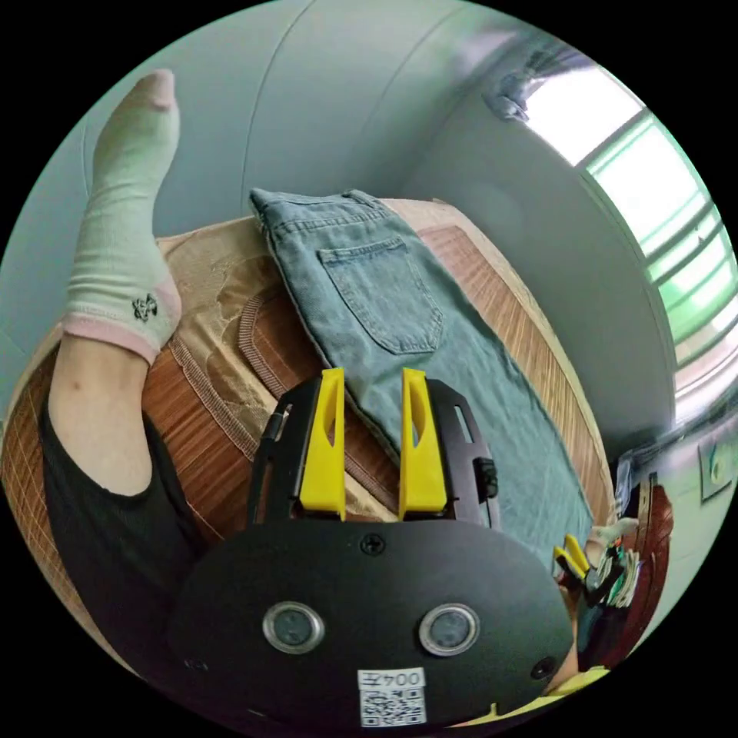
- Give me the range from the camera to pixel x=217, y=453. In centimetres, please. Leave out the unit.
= 15.6
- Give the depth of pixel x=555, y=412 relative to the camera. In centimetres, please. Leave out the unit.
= 46.7
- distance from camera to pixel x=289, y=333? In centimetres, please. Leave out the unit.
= 21.5
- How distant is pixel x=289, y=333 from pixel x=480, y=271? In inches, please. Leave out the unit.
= 21.3
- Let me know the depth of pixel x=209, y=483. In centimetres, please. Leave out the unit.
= 14.3
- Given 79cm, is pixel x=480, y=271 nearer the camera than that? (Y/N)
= Y
